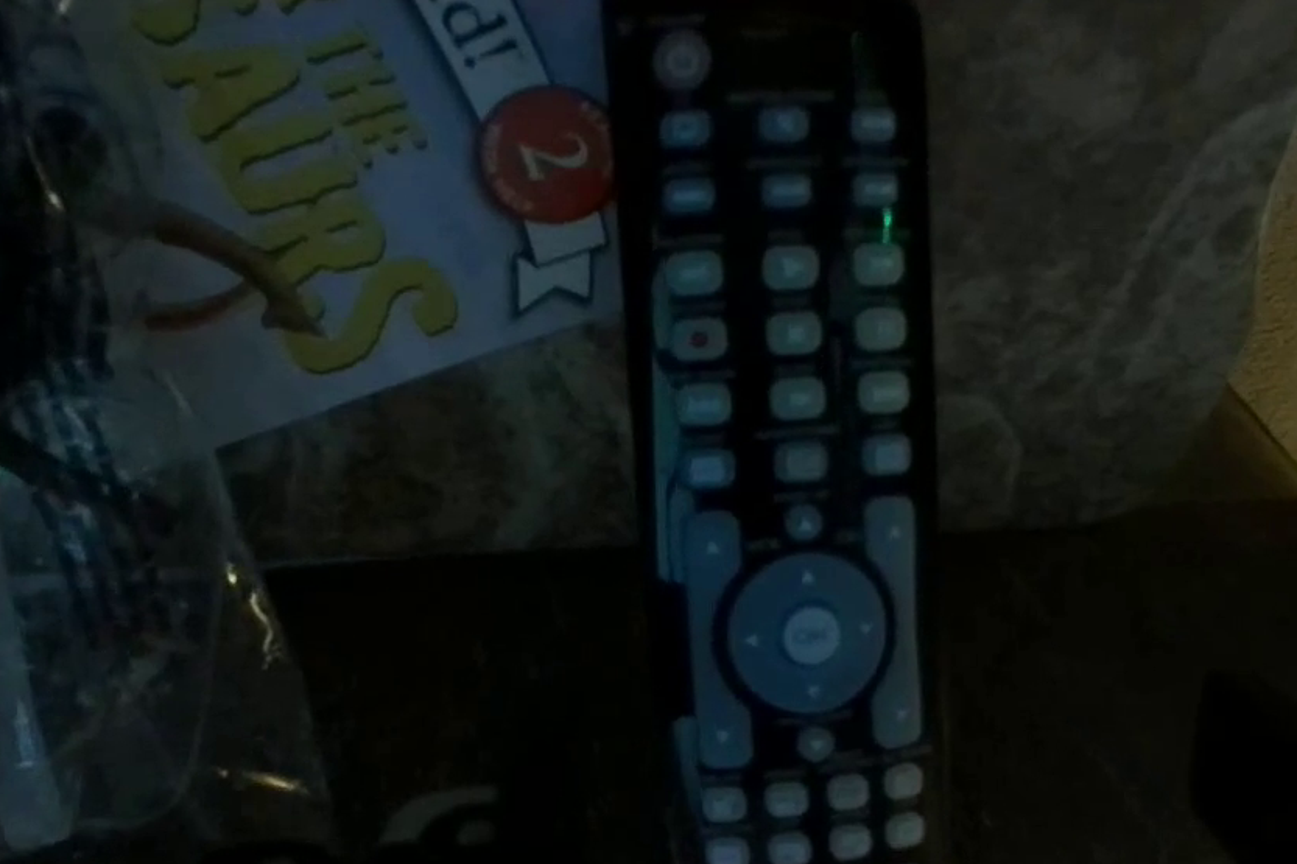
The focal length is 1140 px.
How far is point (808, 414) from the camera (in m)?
0.17
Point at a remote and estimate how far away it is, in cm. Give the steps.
Location: (763, 81)
Endpoints: (639, 487), (934, 475)
Size in pixels = sqrt((934 - 639)**2 + (487 - 475)**2) = 295 px
Real size ~ 4.7 cm
Depth = focal length * real size / size in pixels = 1140 * 4.7 / 295 = 18.2 cm
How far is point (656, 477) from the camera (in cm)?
17.4
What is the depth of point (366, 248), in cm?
20.6
